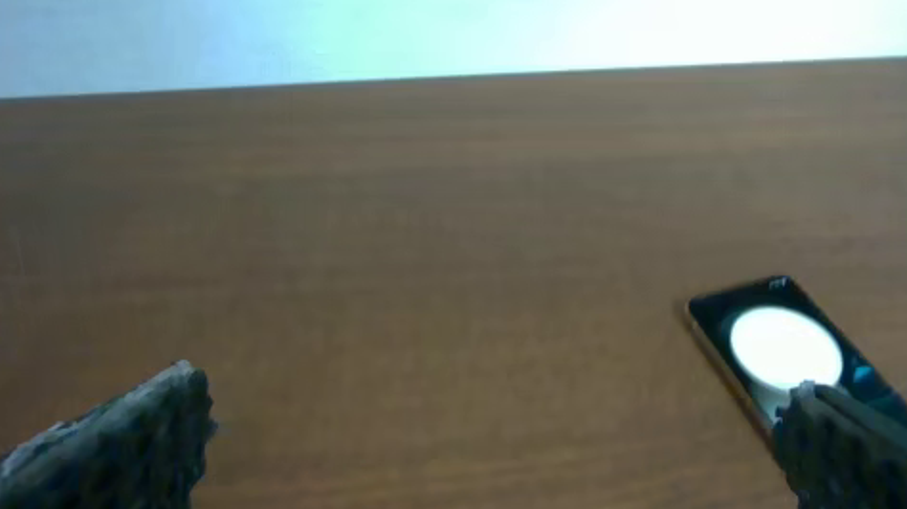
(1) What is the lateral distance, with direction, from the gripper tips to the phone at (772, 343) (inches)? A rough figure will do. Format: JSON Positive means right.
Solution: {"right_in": 6}
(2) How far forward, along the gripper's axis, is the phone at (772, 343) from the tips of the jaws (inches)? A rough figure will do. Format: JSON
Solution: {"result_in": 8}
